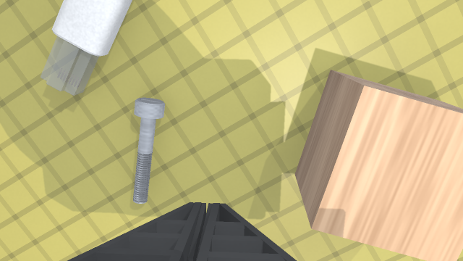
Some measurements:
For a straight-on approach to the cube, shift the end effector 4.4 centimeters to the right and 2.4 centimeters up.
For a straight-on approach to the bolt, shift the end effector 2.1 centimeters to the left and 2.0 centimeters up.
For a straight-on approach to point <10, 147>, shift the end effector 7.2 centimeters to the left and 1.6 centimeters up.
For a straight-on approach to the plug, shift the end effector 3.8 centimeters to the left and 5.3 centimeters up.
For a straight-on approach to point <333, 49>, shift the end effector 3.9 centimeters to the right and 5.0 centimeters up.
